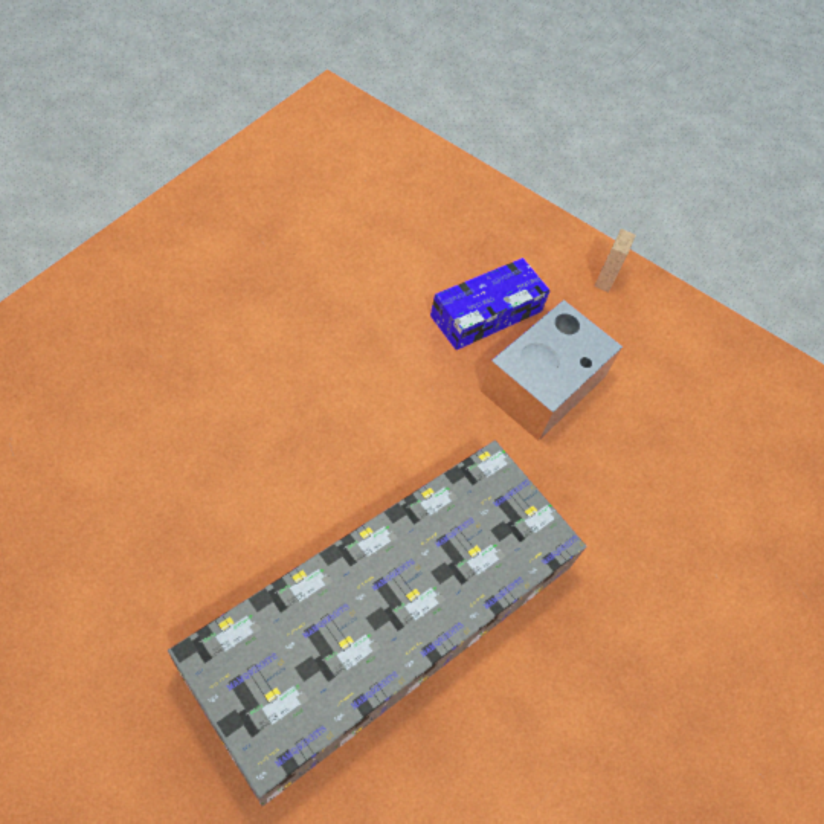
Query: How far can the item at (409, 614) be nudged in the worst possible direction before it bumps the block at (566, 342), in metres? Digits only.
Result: 0.05
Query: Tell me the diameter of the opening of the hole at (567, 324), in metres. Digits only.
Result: 0.02
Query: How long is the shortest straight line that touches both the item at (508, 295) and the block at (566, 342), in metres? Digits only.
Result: 0.02
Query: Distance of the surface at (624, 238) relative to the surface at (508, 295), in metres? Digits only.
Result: 0.12
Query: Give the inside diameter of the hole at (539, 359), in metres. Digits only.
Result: 0.03
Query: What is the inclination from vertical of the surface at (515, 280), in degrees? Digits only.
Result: 90
